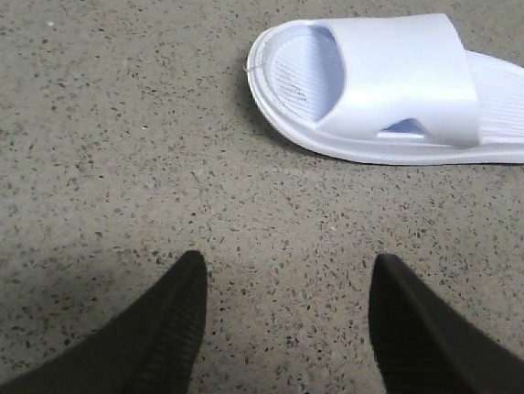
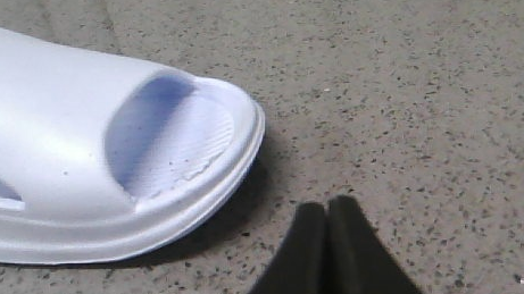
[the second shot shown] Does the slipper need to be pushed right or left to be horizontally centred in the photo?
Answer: right
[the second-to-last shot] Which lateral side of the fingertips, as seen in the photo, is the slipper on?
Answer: right
